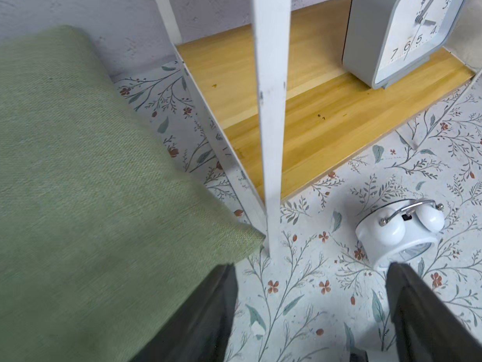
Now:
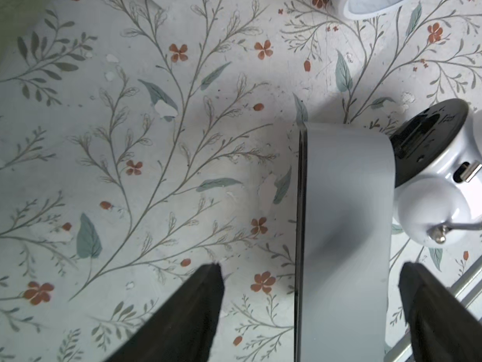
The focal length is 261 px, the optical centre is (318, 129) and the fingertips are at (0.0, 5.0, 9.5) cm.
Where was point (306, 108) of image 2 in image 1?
[353, 334]
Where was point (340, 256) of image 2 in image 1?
out of view
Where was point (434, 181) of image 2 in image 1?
out of view
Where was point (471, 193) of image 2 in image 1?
out of view
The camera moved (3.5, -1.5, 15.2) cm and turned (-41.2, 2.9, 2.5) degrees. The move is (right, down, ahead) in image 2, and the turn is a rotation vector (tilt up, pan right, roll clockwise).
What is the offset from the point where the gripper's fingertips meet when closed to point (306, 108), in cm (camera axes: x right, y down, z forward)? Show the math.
Same point in image 1: (353, 334)
Lens distortion: small
Without the rotation = (353, 334) rotated by (41.2, -2.9, -2.5) degrees = (336, 114)
Shift in x = 336 − 306 = 30 px
Pixels from centre = 336 − 318 = 18 px
Depth = (focal length × move right − pixels from centre × move ahead) / shift = (261 × 3.5 − 18 × 15.2) / 30 = (913.5 − 273.6) / 30 = 639.9 / 30 = 21.3 cm
Right of the camera = (x − centre x) × depth / focal length = (306 − 318) × 21.3 / 261 = -1.0 cm
Down from the camera = (y − centre y) × depth / focal length = (108 − 129) × 21.3 / 261 = -1.7 cm
From the fingertips = (right, down, depth) − fingertips = (-1.0, -1.7, 21.3) − (0.0, 5.0, 9.5) = (-1.0, -6.7, 11.8) cm
Is that point where the fingertips would close? no
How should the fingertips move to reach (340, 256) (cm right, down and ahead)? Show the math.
Same point in image 1: out of view, so can't triangulate
Estimated depth ≈ 11.6 cm
Right of the camera ≈ 1.0 cm
Down from the camera ≈ 5.3 cm
From the fingertips = (right, down, depth) − fingertips = (1.0, 5.3, 11.6) − (0.0, 5.0, 9.5) = (1.0, 0.3, 2.1) cm
Is that point where the fingertips would close? no
